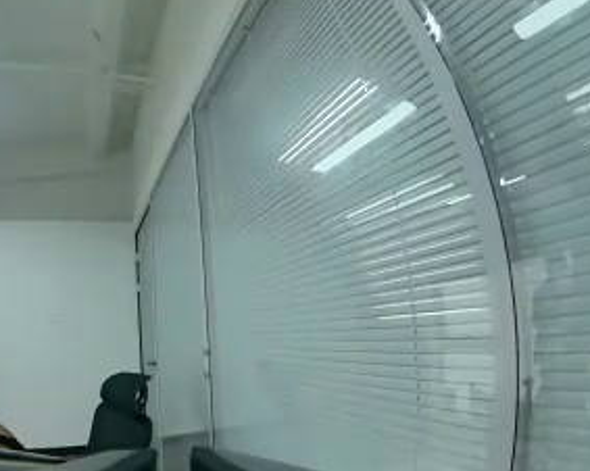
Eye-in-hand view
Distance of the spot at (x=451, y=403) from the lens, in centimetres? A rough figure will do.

Roughly 46 centimetres

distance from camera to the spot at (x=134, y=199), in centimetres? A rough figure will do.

Roughly 304 centimetres

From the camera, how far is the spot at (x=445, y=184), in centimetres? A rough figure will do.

Roughly 53 centimetres

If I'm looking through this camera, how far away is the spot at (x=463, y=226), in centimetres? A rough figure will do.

Roughly 50 centimetres

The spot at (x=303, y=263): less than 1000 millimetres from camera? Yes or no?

Yes

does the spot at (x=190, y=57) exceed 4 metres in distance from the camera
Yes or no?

No

